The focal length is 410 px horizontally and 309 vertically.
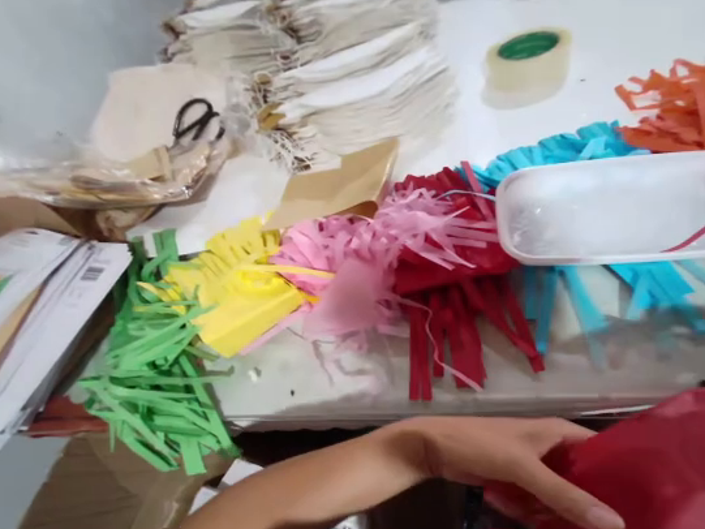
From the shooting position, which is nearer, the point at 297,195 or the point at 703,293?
the point at 703,293

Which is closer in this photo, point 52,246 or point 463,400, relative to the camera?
point 463,400

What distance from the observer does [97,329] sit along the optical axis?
611 millimetres

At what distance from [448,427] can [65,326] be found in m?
0.522

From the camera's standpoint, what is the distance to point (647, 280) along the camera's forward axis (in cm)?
35.7

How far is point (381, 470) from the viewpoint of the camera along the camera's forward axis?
0.858ft

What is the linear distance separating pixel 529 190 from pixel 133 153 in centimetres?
77.0

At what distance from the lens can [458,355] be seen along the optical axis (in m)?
0.373

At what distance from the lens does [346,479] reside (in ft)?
0.849

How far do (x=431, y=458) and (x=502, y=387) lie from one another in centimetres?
12.2

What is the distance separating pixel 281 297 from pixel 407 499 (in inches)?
13.87

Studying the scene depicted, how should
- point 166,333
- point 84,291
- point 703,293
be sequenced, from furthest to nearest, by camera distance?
point 84,291 > point 166,333 > point 703,293

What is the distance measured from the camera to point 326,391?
41.0 centimetres

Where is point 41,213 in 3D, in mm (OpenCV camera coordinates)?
(-438, -88, 619)

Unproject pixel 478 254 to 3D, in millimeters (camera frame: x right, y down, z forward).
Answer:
(126, -10, 408)

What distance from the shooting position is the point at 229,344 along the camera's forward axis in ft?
1.440

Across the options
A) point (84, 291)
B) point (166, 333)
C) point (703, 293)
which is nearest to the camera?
point (703, 293)

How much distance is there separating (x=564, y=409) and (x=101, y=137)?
0.992 m

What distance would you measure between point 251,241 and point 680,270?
49.0cm

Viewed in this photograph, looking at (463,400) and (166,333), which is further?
(166,333)

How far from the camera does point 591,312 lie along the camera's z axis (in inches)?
14.40

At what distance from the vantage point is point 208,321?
1.464 feet

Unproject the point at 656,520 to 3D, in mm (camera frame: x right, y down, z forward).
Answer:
(156, 173, 179)
